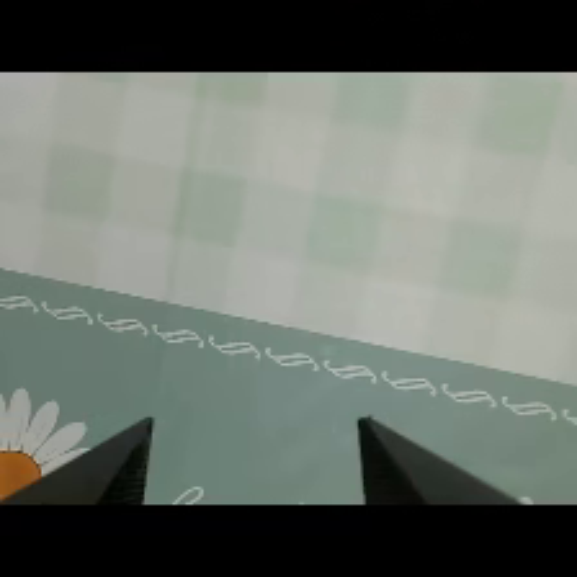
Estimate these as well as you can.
1. Distance of the spot at pixel (x=55, y=364) from the lens? In centimeters, please. Leave out the unit.
38.3
2. How far back from the lens is the spot at pixel (x=52, y=379)? In centimeters, please. Leave out the unit.
38.4
3. What's the range from the camera to the spot at pixel (x=279, y=385)? In centimeters, please. Leave out the unit.
37.2
4. What's the range from the camera to the spot at pixel (x=426, y=186)? In centimeters, please. Leave out the unit.
34.9
5. How far away does the spot at pixel (x=336, y=397) sit from the point where this was shot? In centimeters, please. Leave out the unit.
37.0
6. Could you estimate how far the spot at pixel (x=439, y=227) is from the camera? In centimeters, please. Leave out the unit.
35.1
7. At what distance from the camera does the spot at pixel (x=256, y=173) appear? In centimeters, please. Leave out the unit.
35.7
